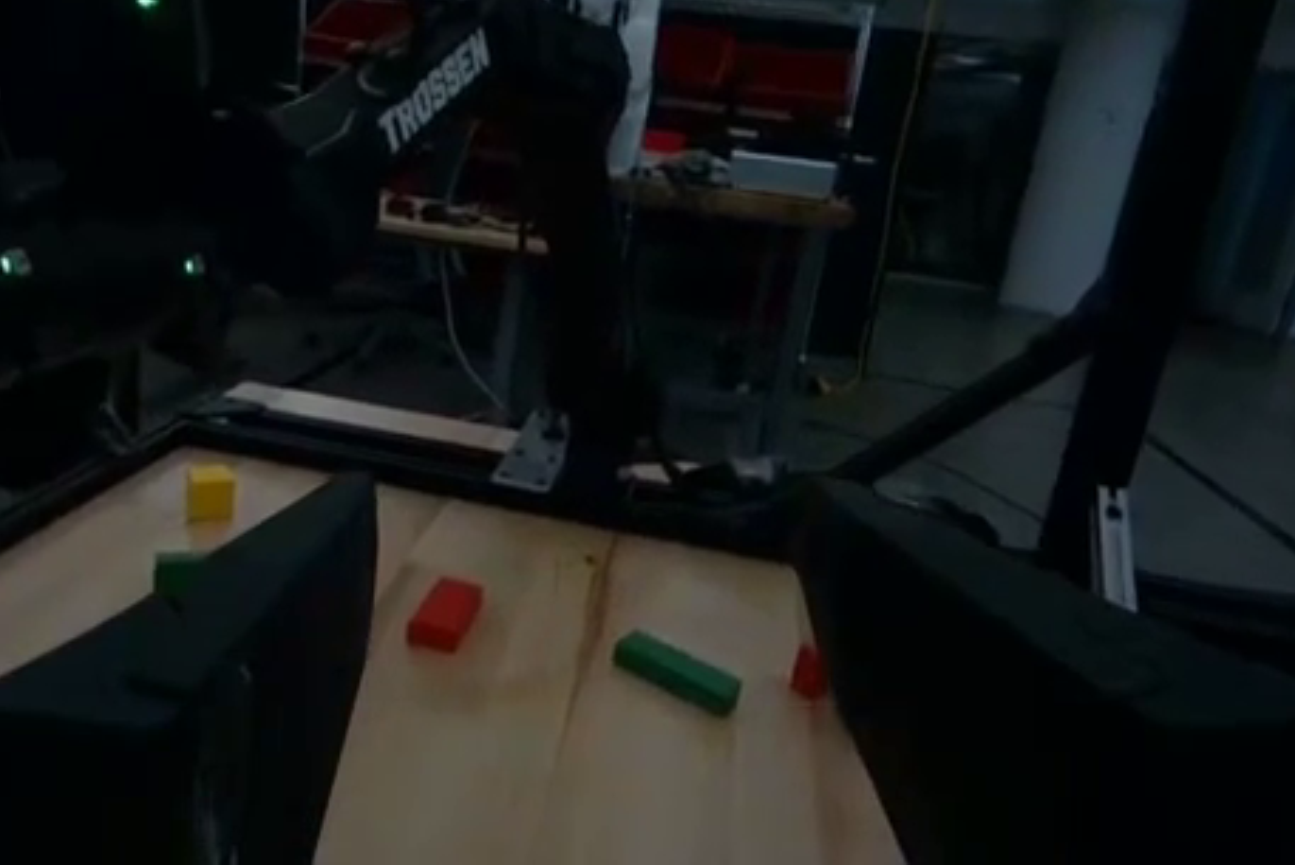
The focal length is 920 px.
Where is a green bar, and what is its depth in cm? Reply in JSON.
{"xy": [684, 676], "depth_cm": 54.1}
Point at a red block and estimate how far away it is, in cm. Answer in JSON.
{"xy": [443, 619], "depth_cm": 56.9}
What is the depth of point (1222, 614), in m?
0.68
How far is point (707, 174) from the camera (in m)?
2.61
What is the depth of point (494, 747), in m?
0.48
